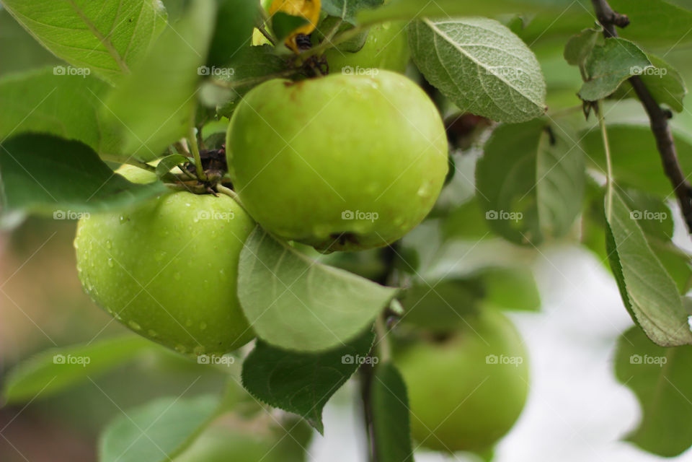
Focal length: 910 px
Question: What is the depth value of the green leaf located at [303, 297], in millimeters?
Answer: Maybe 312 millimeters.

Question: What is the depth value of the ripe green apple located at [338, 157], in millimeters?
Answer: Maybe 301 millimeters.

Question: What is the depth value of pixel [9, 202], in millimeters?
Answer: Maybe 275 millimeters.

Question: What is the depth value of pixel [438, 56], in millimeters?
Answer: Maybe 347 millimeters.

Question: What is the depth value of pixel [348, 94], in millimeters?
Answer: Maybe 305 millimeters.

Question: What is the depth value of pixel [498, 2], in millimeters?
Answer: Maybe 265 millimeters.

